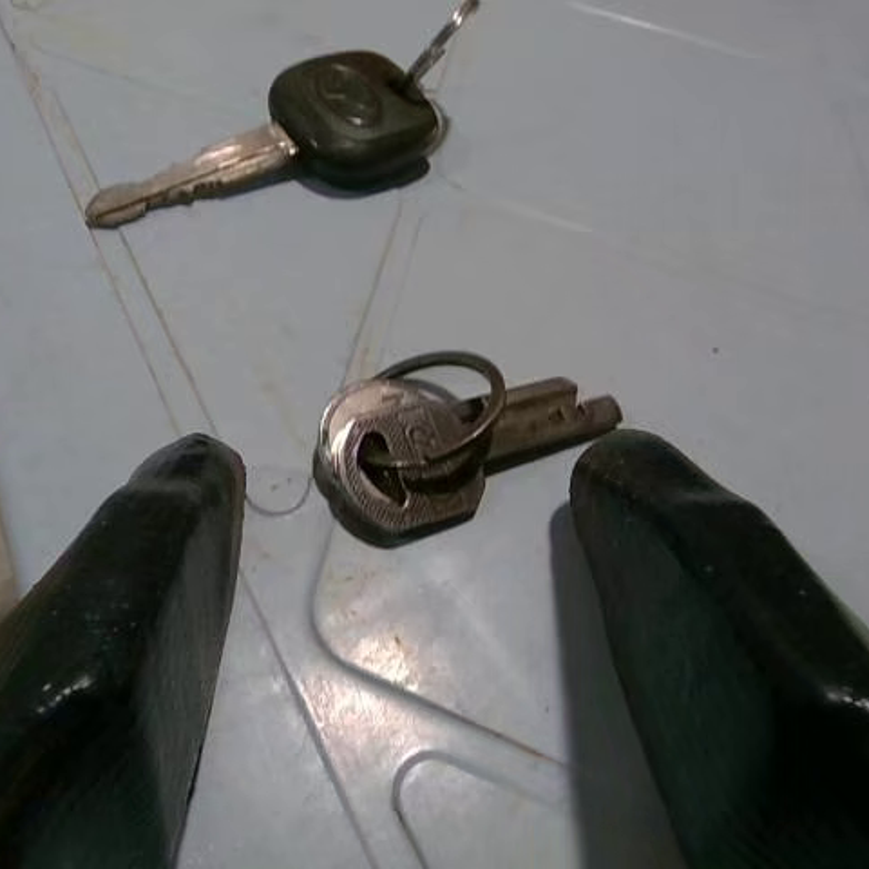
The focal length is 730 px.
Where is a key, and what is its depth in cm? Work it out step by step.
Pixel: (353, 122)
Endpoints: (86, 221), (422, 95)
Span in the image = sqrt((422 - 86)**2 + (221 - 95)**2) = 359 px
Physical span ~ 7.2 cm
Depth = focal length * physical span / span in the image = 730 * 7.2 / 359 = 14.6 cm
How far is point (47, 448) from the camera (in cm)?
10.6
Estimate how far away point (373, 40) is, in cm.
18.6
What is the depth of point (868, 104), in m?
0.196
